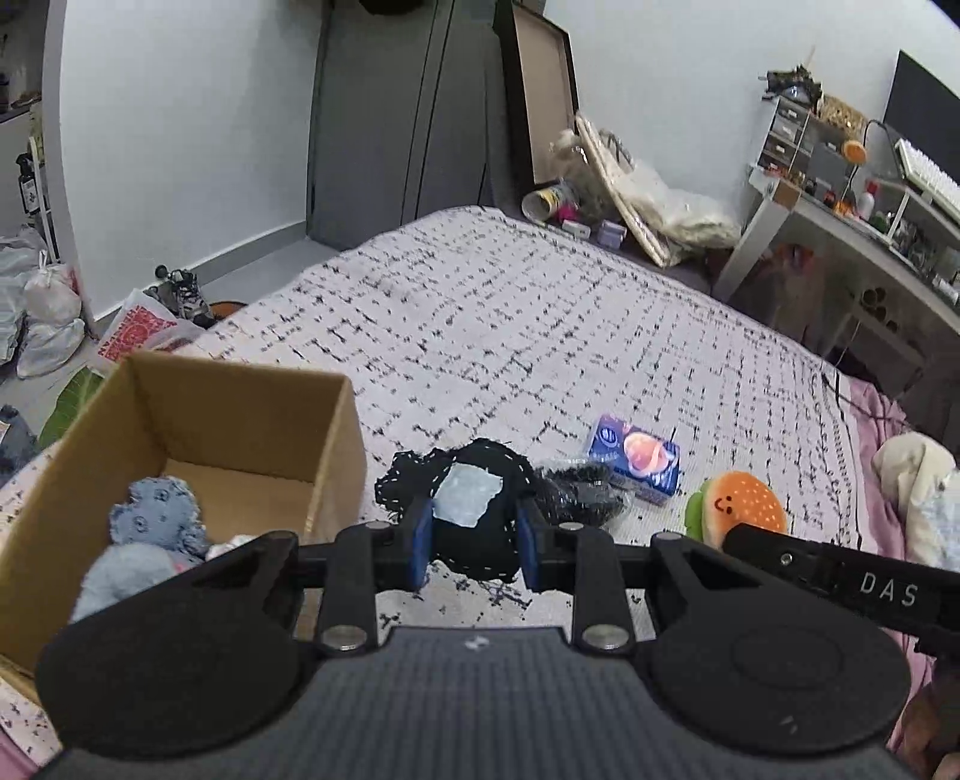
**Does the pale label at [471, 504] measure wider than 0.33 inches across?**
Yep.

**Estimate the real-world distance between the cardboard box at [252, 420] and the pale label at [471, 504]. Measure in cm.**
The distance is about 16.1 centimeters.

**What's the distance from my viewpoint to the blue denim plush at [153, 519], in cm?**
Depth: 20.3 centimeters.

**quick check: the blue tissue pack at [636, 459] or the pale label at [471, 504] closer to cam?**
The pale label is closest.

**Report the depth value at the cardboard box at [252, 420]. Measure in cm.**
24.0 centimeters, roughly.

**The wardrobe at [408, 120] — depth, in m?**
Approximately 1.175 meters.

